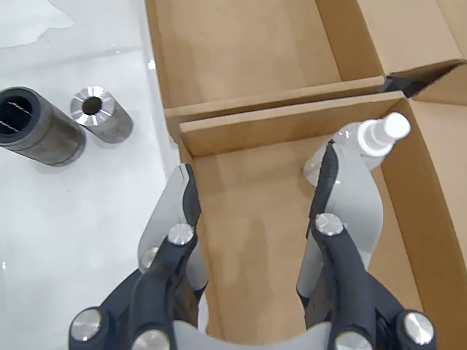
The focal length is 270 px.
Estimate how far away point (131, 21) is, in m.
0.272
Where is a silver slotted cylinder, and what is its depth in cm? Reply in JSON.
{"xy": [96, 110], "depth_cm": 24.1}
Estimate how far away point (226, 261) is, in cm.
26.1
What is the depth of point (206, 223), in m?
0.267
